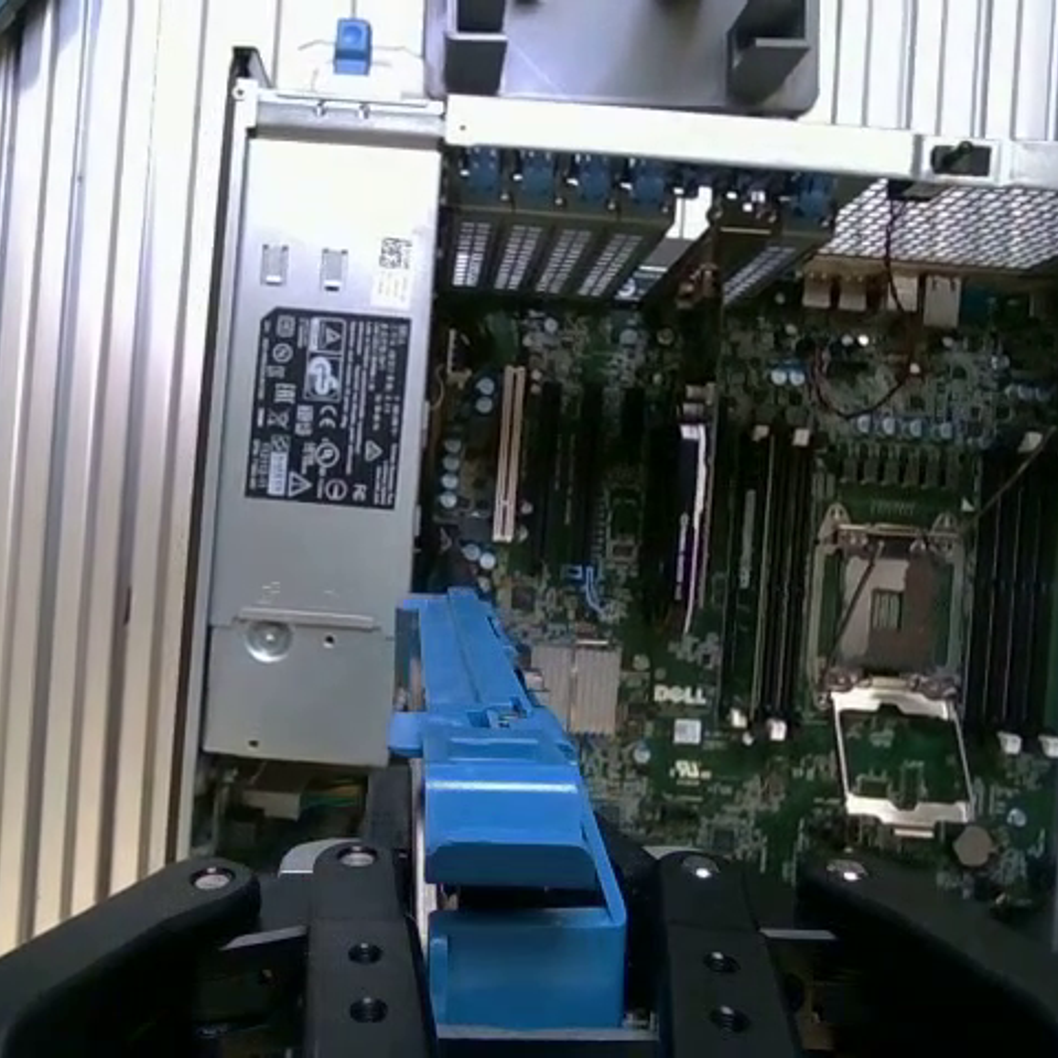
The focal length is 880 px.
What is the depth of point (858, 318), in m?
0.43
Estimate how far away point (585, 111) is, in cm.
28.8
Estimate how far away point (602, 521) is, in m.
0.44
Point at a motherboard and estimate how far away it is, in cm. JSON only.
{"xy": [763, 530], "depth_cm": 43.4}
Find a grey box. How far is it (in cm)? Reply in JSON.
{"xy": [327, 362], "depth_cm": 29.3}
